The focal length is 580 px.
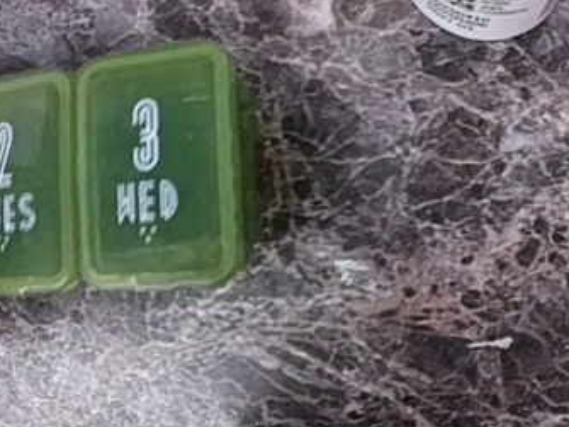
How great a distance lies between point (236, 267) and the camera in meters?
0.092

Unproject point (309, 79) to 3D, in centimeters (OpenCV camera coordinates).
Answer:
(0.5, -2.6, 11.3)

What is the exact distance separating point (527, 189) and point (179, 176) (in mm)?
64

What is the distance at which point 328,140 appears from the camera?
0.366 feet

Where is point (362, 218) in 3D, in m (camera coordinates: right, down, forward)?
(0.015, 0.001, 0.110)

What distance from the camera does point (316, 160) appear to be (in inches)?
4.41

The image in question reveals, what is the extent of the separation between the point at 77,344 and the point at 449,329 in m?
0.080

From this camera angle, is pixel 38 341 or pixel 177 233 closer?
pixel 177 233

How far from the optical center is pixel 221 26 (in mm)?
116

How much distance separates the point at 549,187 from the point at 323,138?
4.4cm

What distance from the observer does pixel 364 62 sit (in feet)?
0.362

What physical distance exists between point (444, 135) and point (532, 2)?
0.101 ft

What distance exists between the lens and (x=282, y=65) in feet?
0.373

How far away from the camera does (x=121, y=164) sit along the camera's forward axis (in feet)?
0.306

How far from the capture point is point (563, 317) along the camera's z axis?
0.102 metres

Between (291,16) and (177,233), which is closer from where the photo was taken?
(177,233)

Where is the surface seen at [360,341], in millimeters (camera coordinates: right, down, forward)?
(15, 24, 110)

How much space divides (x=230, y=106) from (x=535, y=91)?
0.191 ft

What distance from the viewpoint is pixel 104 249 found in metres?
0.093

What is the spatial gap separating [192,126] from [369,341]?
0.052 m
